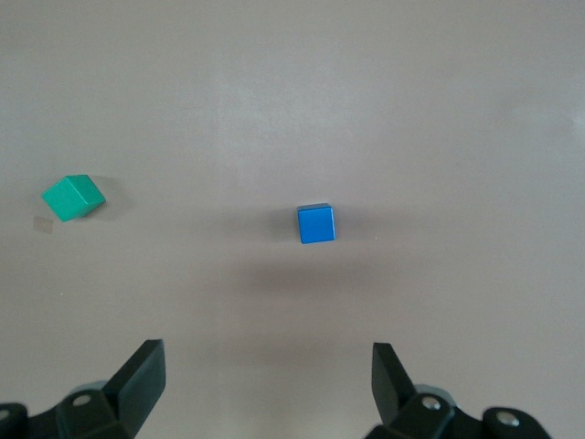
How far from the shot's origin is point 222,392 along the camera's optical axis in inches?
23.94

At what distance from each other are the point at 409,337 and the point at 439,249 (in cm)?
15.9

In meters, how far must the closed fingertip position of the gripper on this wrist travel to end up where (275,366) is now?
0.47

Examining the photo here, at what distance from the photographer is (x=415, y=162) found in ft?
1.78

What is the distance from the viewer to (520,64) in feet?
1.70

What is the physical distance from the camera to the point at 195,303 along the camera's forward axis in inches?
22.77

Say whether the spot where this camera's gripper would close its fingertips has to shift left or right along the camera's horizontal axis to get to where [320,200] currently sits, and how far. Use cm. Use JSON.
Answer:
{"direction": "right", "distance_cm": 5.0}

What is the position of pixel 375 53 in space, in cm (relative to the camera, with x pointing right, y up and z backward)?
(11.7, 24.4, -51.3)

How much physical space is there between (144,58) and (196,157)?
15.9cm

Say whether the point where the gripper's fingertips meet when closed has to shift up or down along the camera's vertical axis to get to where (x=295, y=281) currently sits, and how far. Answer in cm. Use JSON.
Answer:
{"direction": "down", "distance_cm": 3.8}

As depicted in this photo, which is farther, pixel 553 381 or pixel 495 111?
pixel 553 381

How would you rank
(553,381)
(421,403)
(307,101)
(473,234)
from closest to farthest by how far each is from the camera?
1. (421,403)
2. (307,101)
3. (473,234)
4. (553,381)

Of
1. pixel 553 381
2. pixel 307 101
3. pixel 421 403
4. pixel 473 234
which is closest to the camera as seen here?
pixel 421 403

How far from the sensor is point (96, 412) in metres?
0.10

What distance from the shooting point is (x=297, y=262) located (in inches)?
22.34

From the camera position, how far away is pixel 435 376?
0.61 meters

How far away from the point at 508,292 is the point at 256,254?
0.42m

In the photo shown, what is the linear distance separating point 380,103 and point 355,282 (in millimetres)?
280

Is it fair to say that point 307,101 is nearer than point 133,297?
Yes

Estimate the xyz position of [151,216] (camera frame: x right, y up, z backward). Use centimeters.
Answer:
(-22.5, 0.7, -55.2)

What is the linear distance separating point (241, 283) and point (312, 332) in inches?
5.64

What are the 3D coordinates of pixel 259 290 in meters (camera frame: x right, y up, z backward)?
(-0.058, -0.113, -0.576)

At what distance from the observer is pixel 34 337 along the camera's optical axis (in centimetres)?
58.6

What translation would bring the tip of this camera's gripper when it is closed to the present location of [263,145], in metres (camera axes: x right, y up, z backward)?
(-0.036, 0.173, -0.371)

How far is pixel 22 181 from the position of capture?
21.29 inches

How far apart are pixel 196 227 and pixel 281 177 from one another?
15.6 centimetres

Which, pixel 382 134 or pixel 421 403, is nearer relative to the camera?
pixel 421 403
